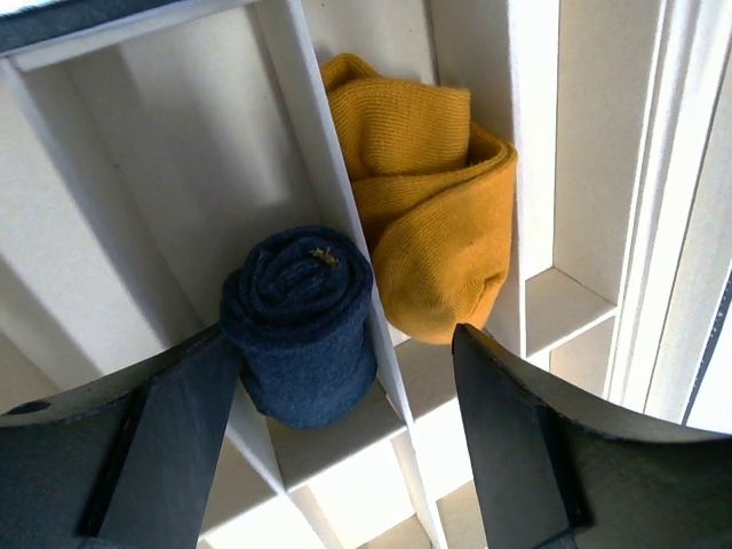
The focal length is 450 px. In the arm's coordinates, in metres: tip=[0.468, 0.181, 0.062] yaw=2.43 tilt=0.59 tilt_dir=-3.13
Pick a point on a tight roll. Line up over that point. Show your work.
Tight roll: pixel (295, 302)
Going straight down, the gripper lands at: (346, 330)
Error right in the image ≈ -0.018 m
Error up in the image ≈ 0.019 m
Image right, in the arm's axes = (cos(yaw), sin(yaw)) = (cos(2.43), sin(2.43)) = (-0.757, 0.653)
Image up, in the arm's axes = (-sin(yaw), cos(yaw)) = (-0.653, -0.757)
Move = error right × image right + error up × image up = -0.018 × (-0.757, 0.653) + 0.019 × (-0.653, -0.757) = (0.001, -0.026) m
New position = tip + move = (0.468, 0.181) + (0.001, -0.026) = (0.469, 0.155) m
Length of the move = √(0.001² + (-0.026)²) = 0.026 m
Lined up before moving (within 0.02 m)? 0.026 ≥ 0.02, so no
